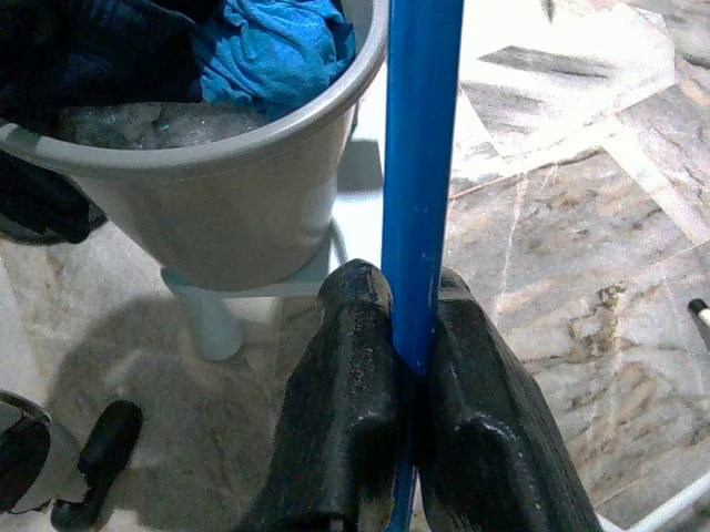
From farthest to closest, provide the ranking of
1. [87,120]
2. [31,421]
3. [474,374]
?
[31,421]
[87,120]
[474,374]

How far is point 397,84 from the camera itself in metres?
0.062

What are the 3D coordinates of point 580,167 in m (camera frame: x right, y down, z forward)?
(0.511, -0.210, 0.990)

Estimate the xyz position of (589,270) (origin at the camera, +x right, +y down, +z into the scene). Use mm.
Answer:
(474, 16, 886)

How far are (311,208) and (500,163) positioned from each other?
2.251 feet

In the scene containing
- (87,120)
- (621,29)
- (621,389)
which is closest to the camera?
(87,120)

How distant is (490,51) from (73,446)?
3.852ft

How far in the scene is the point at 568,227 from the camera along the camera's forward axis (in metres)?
0.924

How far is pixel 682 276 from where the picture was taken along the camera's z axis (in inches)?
35.05

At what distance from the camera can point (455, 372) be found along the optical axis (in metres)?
0.062

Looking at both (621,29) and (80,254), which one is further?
(621,29)

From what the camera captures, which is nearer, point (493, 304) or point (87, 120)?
point (87, 120)

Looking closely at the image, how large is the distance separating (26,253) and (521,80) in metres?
1.136

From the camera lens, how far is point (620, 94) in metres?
1.086

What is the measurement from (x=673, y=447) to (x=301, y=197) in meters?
0.789

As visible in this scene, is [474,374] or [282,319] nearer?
[474,374]

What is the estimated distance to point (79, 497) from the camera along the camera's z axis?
0.641 metres

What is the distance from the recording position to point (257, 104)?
367 millimetres

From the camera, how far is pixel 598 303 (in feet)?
2.819

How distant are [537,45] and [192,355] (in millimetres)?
1101

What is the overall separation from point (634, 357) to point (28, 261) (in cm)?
112.8

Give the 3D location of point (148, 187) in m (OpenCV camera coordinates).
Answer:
(-0.127, -0.048, 0.286)

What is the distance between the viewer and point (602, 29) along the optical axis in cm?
118.3
